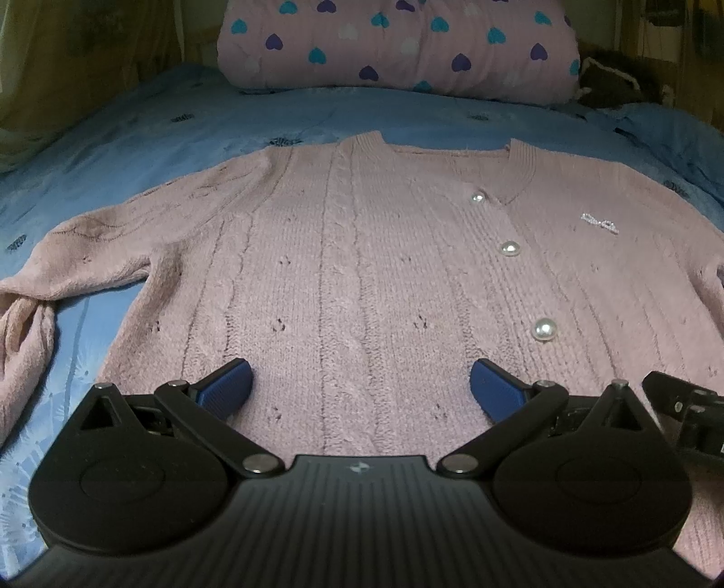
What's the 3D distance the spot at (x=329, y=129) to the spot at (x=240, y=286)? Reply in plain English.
I get 34.1 cm.
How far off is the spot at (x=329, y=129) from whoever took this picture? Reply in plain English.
Looks like 45.0 cm.
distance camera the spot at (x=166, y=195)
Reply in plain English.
Close to 28.8 cm.
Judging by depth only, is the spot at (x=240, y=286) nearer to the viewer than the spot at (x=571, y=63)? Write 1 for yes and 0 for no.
1
